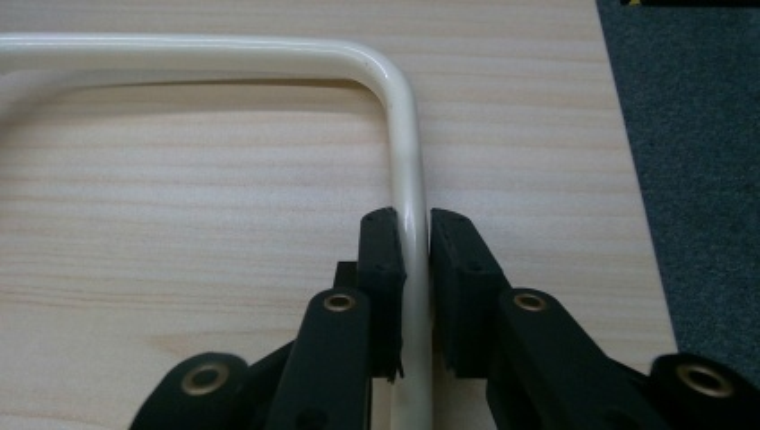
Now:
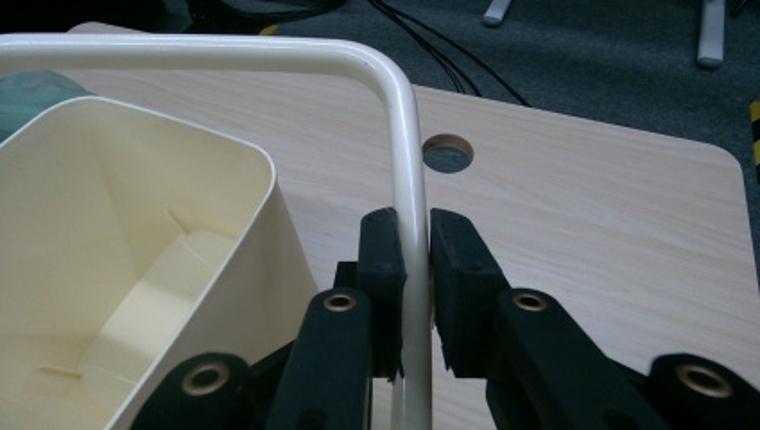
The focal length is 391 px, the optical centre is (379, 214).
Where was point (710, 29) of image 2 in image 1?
out of view
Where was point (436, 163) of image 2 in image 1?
out of view
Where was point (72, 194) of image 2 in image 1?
out of view
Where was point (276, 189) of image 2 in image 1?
out of view
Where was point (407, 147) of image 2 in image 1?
moved
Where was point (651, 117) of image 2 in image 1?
out of view
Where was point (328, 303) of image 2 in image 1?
on the gripper
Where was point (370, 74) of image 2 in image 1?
moved
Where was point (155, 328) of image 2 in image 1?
out of view
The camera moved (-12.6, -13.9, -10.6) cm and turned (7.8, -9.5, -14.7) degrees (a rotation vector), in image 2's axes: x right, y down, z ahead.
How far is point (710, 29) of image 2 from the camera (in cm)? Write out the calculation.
Same point in image 1: out of view, so can't triangulate
Depth ≈ 138.7 cm
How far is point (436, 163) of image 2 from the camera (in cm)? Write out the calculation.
Same point in image 1: out of view, so can't triangulate
Depth ≈ 37.2 cm
